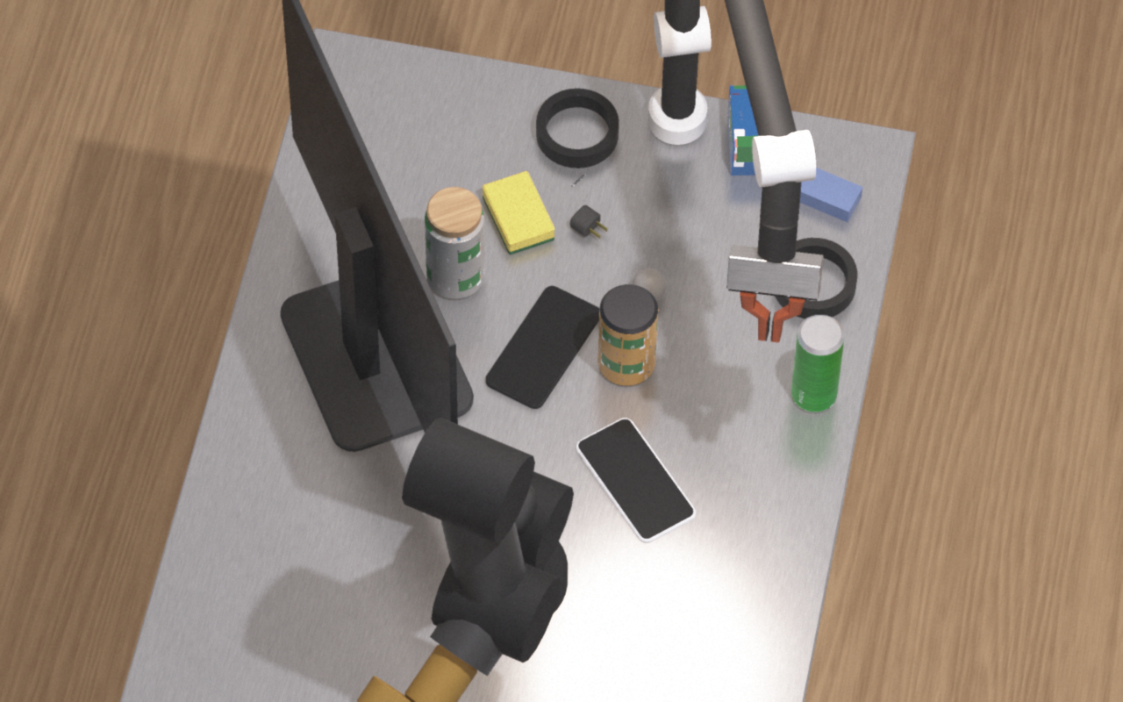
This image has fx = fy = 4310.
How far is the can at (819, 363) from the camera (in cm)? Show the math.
Physical span ≈ 5.2 cm
Edges: (794, 360), (841, 366)
Span in the image = √((841 − 794)² + (366 − 360)²) = 47 px
Depth = focal length × physical span / span in the image = 4310 × 5.2 / 47 = 476.9 cm
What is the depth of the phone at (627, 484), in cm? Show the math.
Physical span ≈ 7.3 cm
Edges: (609, 498), (660, 462)
Span in the image = √((660 − 609)² + (498 − 462)²) = 62 px
Depth = focal length × physical span / span in the image = 4310 × 7.3 / 62 = 507.5 cm
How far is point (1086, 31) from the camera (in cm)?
634.8
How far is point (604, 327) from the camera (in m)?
4.852
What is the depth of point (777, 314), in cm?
459.1
